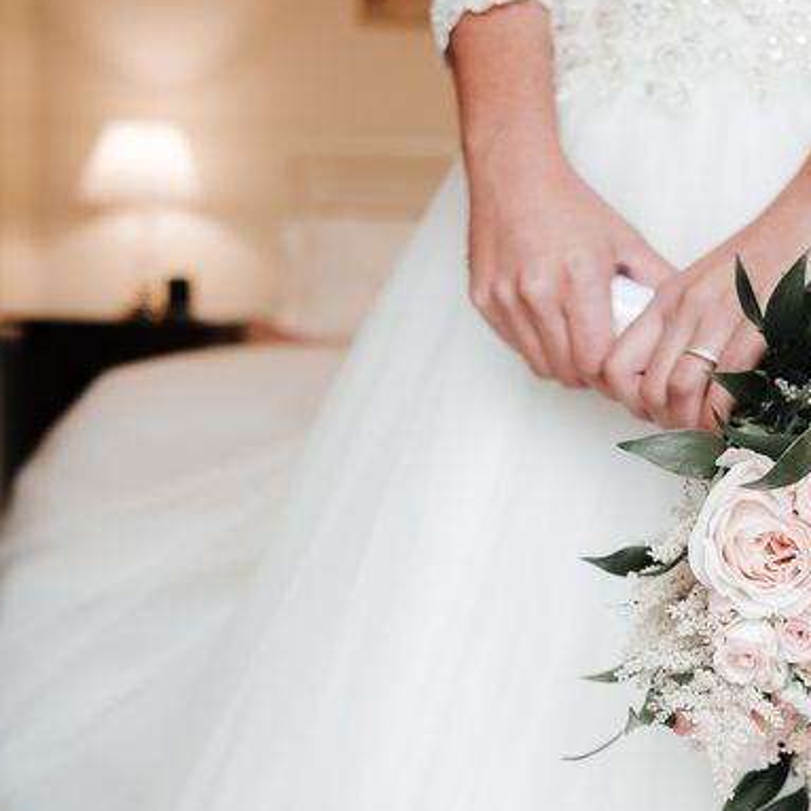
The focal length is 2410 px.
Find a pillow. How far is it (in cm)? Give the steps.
Pixel: (335, 272)
Edges: (284, 331), (384, 219)
Size in the image = √((384 - 284)² + (331 - 219)²) = 150 px
Real size ≈ 31.0 cm
Distance = focal length · real size / size in the image = 2410 · 31.0 / 150 = 498.1 cm
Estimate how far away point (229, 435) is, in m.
3.424
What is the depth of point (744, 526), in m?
2.281
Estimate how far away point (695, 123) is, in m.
2.495
